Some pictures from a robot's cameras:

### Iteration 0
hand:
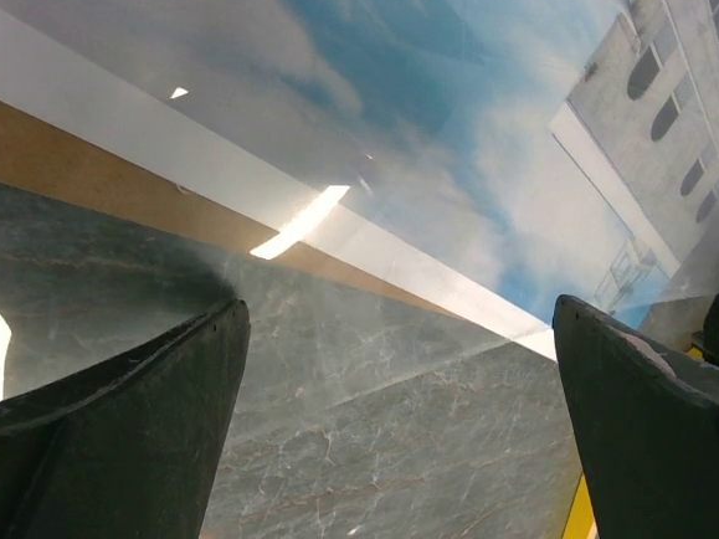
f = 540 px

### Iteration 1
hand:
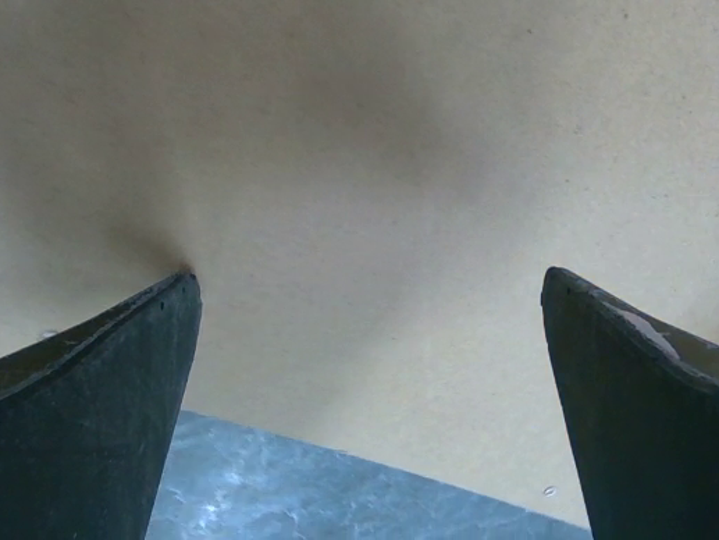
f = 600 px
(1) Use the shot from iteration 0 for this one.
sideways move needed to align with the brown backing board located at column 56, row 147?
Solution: Around 2.6 inches left.
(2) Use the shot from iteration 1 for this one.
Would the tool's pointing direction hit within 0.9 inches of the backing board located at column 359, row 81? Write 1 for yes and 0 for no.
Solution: 0
